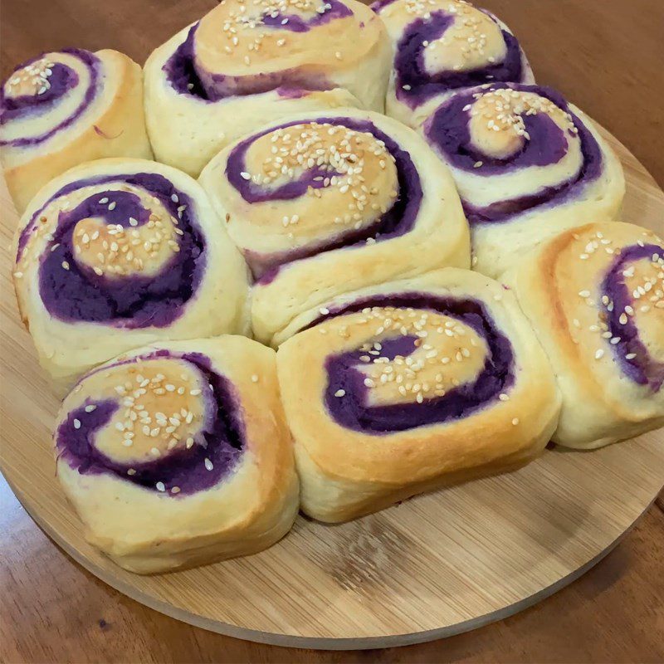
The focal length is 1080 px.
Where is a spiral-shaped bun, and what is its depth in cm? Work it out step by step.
Location: (412, 390)
Endpoints: (292, 432), (539, 345)
Size in pixels = √((539 - 292)² + (432 - 345)²) = 262 px
Real size ≈ 7.6 cm
Distance = focal length · real size / size in pixels = 1080 · 7.6 / 262 = 31.3 cm
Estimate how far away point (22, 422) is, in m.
0.341
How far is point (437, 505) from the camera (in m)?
0.334
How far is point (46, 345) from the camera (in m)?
0.324
